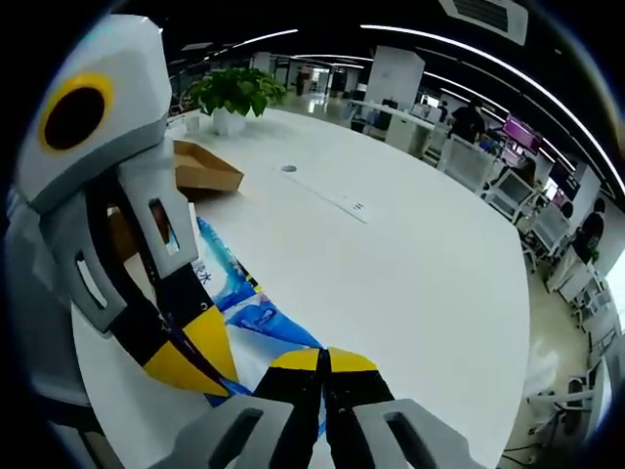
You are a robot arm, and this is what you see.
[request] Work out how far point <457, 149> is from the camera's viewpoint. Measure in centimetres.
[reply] 140.1cm
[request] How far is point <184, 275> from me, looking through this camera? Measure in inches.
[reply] 3.0in
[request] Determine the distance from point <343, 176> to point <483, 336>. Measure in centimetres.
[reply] 47.5cm
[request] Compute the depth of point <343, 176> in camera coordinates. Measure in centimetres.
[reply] 50.7cm
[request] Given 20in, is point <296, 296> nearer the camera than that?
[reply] yes
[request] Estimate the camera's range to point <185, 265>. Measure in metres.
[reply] 0.076m
